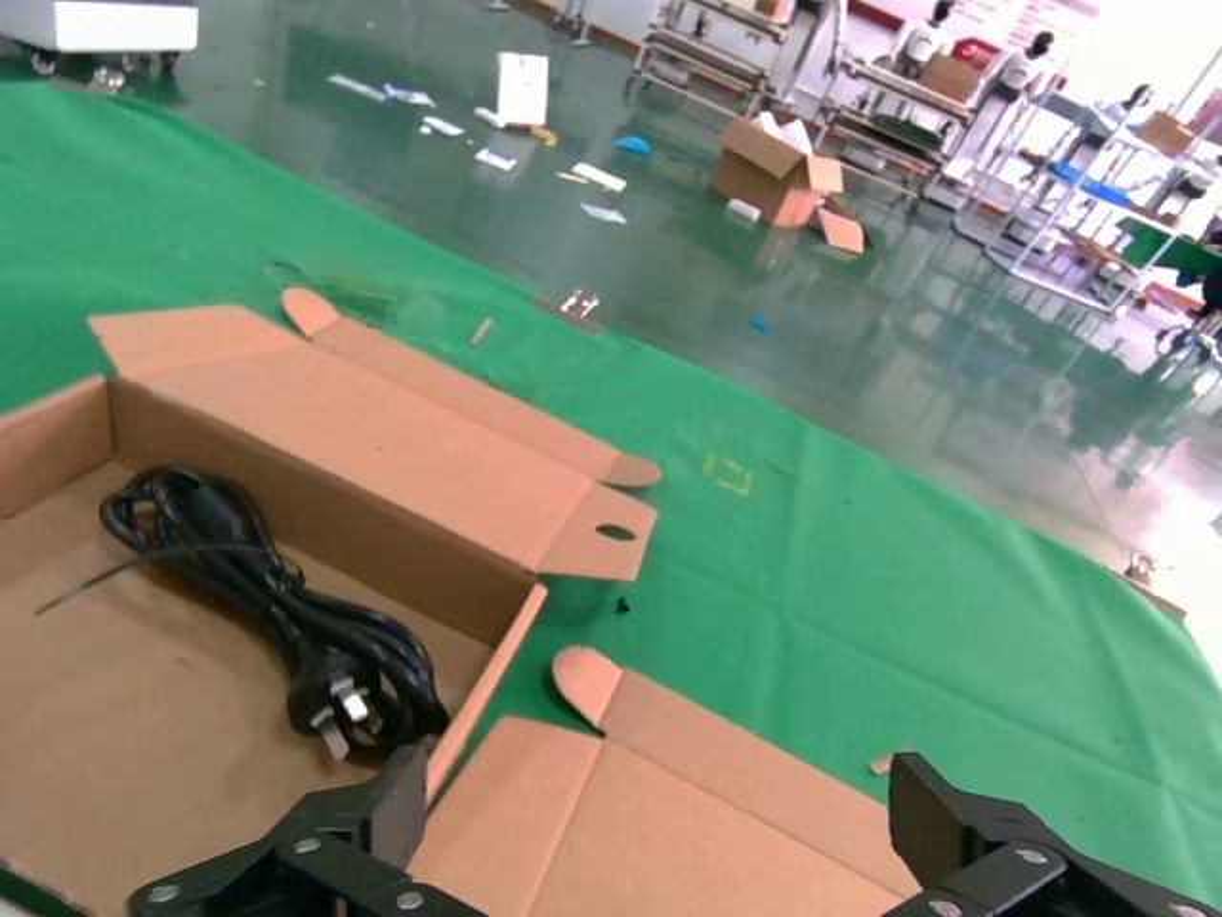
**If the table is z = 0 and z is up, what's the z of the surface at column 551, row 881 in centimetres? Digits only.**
2.9

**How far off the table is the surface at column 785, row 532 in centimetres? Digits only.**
0.0

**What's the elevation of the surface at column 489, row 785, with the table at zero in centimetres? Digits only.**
2.1

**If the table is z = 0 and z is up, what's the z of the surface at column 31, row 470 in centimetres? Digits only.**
2.1

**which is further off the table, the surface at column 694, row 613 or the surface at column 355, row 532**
surface at column 355, row 532

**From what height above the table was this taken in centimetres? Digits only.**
30.2

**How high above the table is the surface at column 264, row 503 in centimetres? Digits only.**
1.6

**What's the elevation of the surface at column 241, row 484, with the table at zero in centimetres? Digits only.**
2.1

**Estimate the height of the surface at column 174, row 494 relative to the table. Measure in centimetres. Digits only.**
2.3

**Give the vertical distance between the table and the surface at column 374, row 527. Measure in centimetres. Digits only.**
3.4

